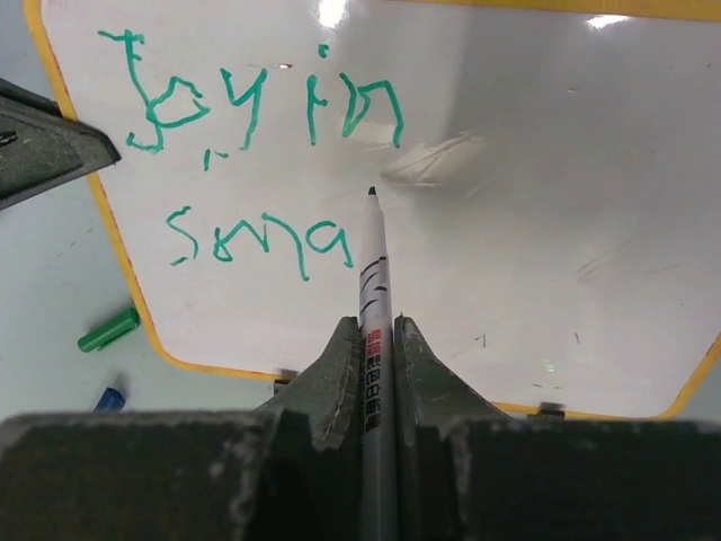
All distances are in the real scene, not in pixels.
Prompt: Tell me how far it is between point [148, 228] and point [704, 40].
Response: approximately 235mm

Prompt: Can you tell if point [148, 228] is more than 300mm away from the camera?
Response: no

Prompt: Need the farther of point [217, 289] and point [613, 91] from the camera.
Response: point [217, 289]

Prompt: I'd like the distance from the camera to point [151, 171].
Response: approximately 215mm

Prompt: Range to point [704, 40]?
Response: approximately 148mm

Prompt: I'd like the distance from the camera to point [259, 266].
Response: approximately 240mm

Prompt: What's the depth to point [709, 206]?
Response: approximately 181mm

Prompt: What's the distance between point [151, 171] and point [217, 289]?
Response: approximately 68mm

